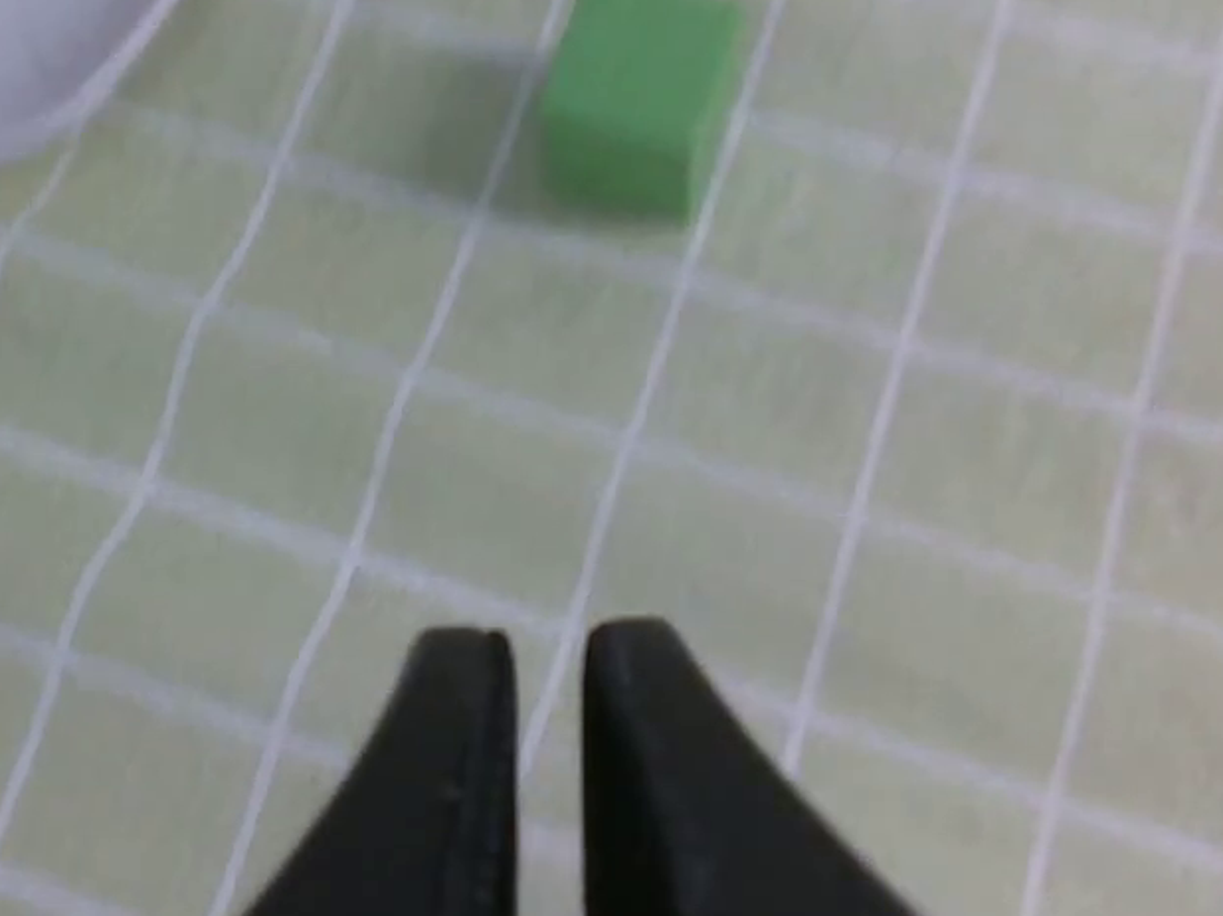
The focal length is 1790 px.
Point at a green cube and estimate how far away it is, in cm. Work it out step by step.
Pixel: (642, 91)
Endpoints: (544, 71), (723, 122)
Apparent span = √((723 − 544)² + (122 − 71)²) = 186 px
Actual span ≈ 3.8 cm
Distance = focal length × actual span ÷ apparent span = 1790 × 3.8 ÷ 186 = 36.6 cm
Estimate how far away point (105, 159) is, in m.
0.416
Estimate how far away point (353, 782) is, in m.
0.094
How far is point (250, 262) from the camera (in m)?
0.403
